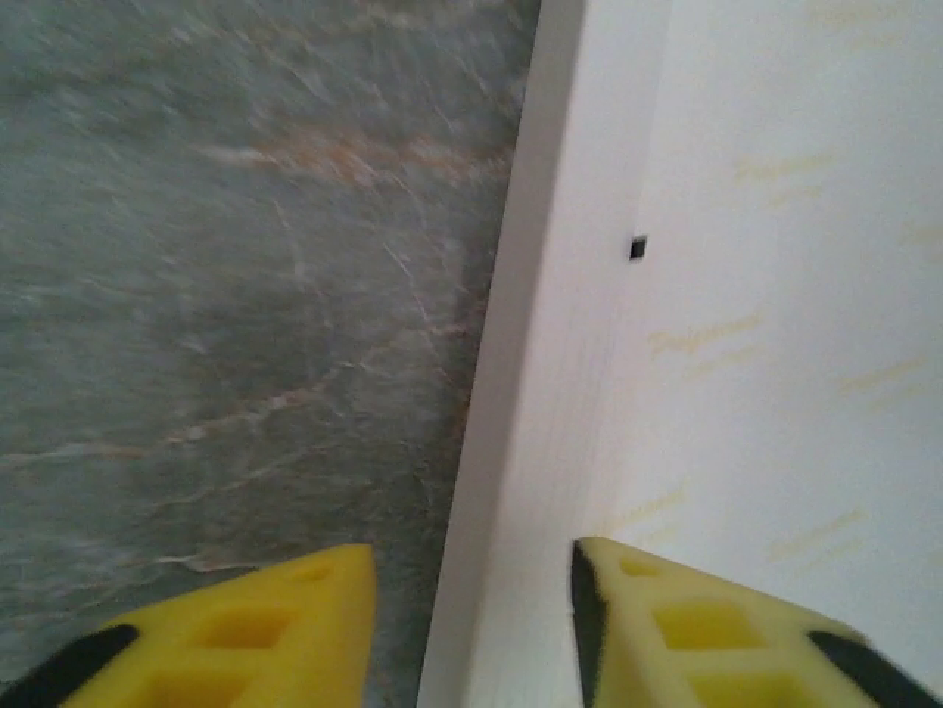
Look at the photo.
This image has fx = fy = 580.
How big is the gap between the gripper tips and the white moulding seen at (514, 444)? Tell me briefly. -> Straight-line range from the fingertips to the white moulding seen at (514, 444): 0.9 in.
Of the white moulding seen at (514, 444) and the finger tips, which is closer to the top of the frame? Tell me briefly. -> The white moulding seen at (514, 444) is closer to the top edge than the finger tips.
